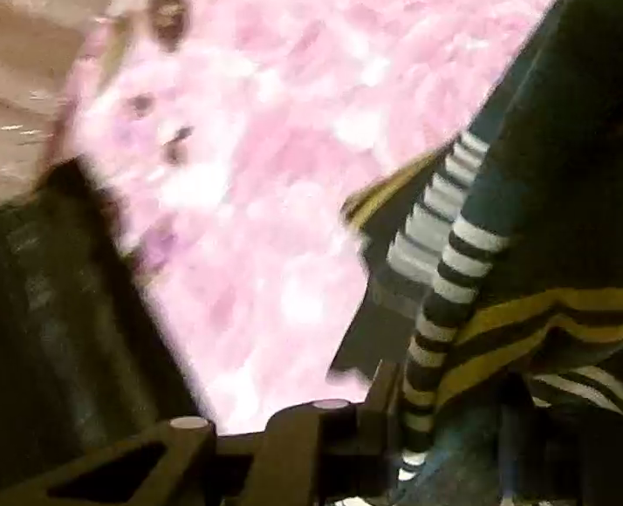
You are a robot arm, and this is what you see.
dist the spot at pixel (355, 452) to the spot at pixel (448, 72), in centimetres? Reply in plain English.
The vector from the spot at pixel (355, 452) to the spot at pixel (448, 72) has a length of 27.7 cm.
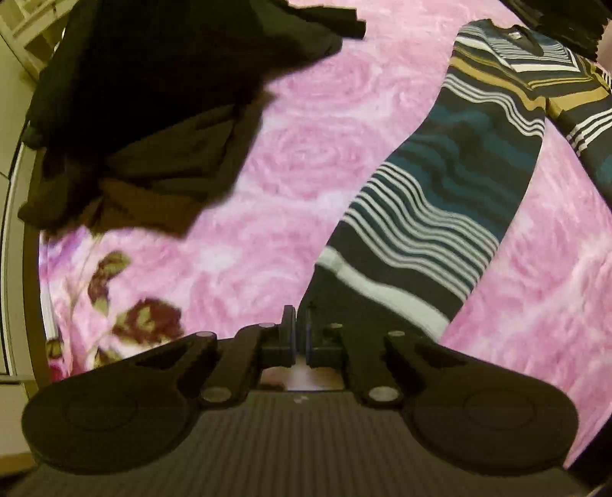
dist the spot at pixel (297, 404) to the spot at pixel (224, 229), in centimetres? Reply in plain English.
The vector from the spot at pixel (297, 404) to the spot at pixel (224, 229) has a length of 17.8 cm.
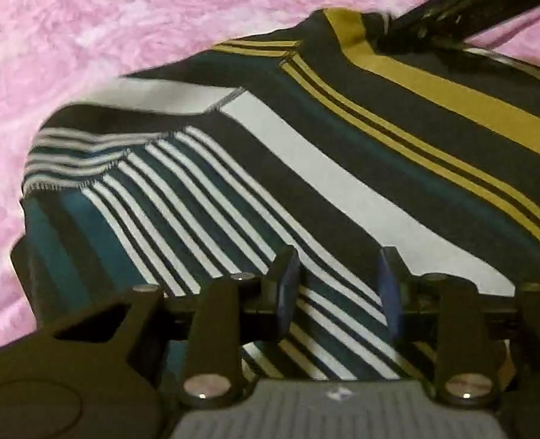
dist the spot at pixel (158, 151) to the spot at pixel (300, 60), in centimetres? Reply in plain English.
The vector from the spot at pixel (158, 151) to the spot at pixel (300, 60) has a length of 9.5 cm.
